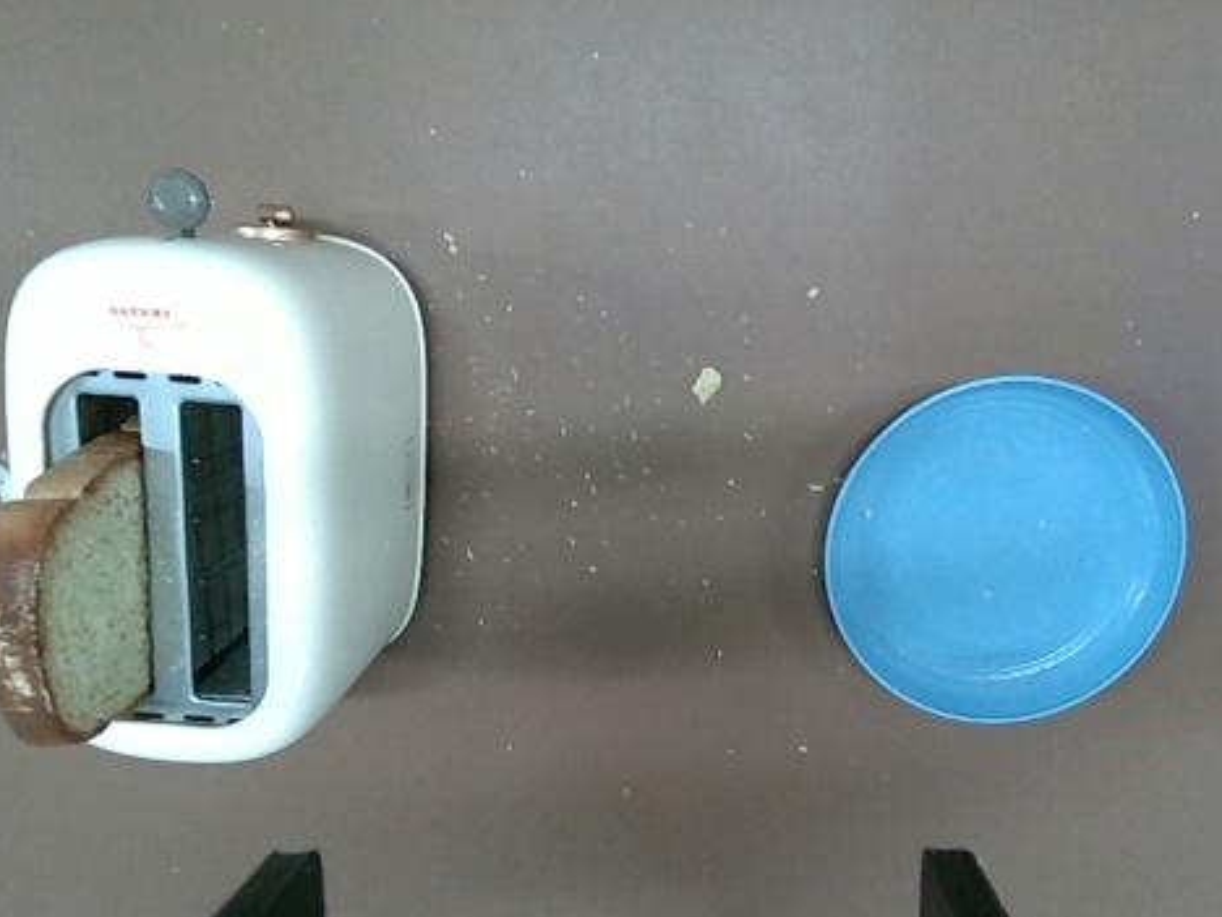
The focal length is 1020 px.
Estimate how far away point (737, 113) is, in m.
0.521
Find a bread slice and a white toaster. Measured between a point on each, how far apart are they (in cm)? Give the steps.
Bread slice: at (63, 563), depth ≈ 35.9 cm
White toaster: at (259, 348), depth ≈ 39.3 cm
Gap across the image ≈ 9.9 cm
Depth gap = 39.3 − 35.9 = 3.4 cm
Straight-line distance = √(gap across the image² + depth gap²) = √(9.9² + 3.4²) = 10.5 cm
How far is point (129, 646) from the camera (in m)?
0.410
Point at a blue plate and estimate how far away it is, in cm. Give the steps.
Location: (1009, 523)
Edges: (877, 679), (1135, 420)
Size in pixels = √((1135 − 877)² + (679 − 420)²) = 366 px
Actual size ≈ 19.9 cm
Depth = focal length × actual size ÷ size in pixels = 1020 × 19.9 ÷ 366 = 55.5 cm
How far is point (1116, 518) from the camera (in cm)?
56.1
